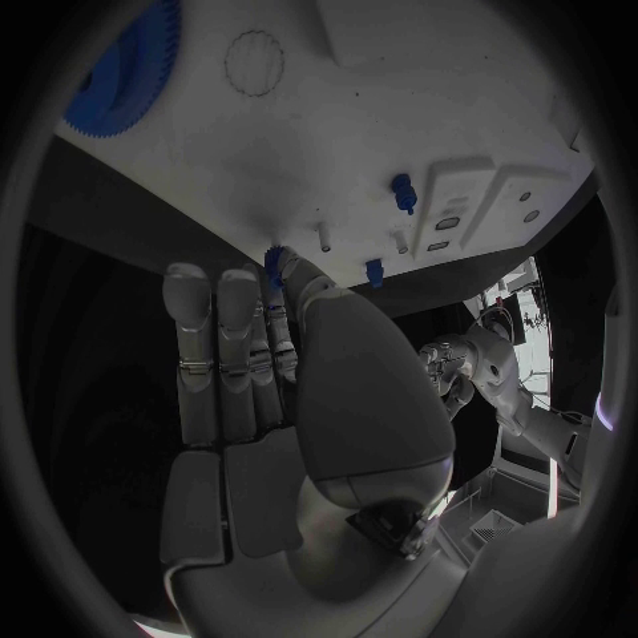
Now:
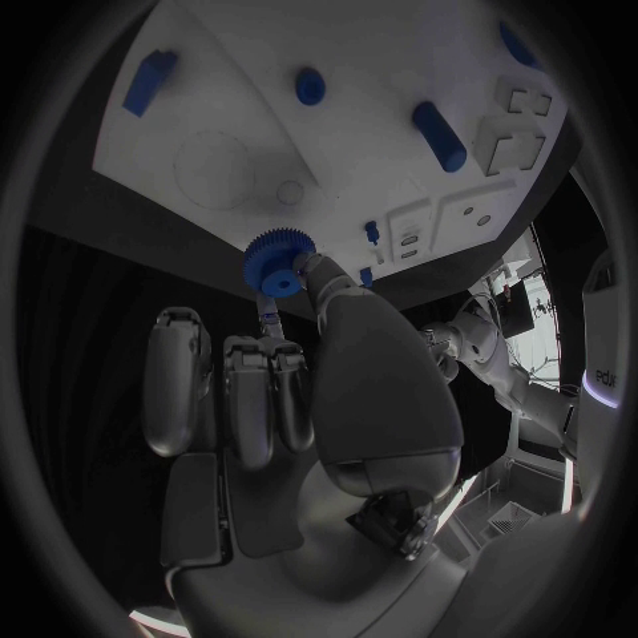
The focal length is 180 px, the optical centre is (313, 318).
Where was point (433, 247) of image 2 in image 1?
[468, 242]
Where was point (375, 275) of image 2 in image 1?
[386, 272]
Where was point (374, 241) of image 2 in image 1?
[408, 209]
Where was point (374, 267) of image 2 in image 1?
[387, 260]
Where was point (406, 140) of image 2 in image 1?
out of view
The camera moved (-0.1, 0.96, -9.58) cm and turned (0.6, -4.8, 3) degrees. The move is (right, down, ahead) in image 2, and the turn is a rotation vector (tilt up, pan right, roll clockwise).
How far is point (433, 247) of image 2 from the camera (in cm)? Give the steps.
Match in image 1: (468, 242)
Lens distortion: too large to triangulate
Depth by eye ≈ 23.8 cm
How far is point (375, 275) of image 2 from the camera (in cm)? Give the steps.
Match in image 1: (386, 272)
Lens distortion: too large to triangulate
Depth by eye ≈ 32.5 cm
